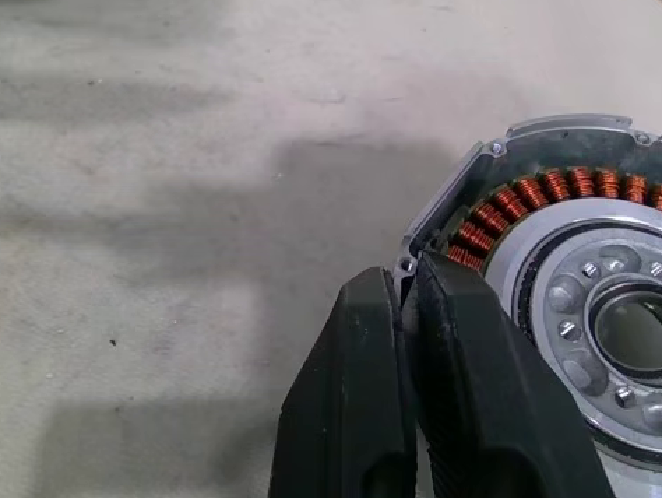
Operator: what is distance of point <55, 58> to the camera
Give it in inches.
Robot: Close to 6.1 in.
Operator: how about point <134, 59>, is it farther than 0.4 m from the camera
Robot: No.
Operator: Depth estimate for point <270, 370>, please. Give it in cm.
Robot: Estimated at 11.9 cm.
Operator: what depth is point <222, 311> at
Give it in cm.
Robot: It's roughly 12.6 cm from the lens.
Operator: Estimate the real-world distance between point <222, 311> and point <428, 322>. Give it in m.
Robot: Estimated: 0.061 m.
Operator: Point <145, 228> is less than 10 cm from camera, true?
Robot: No.
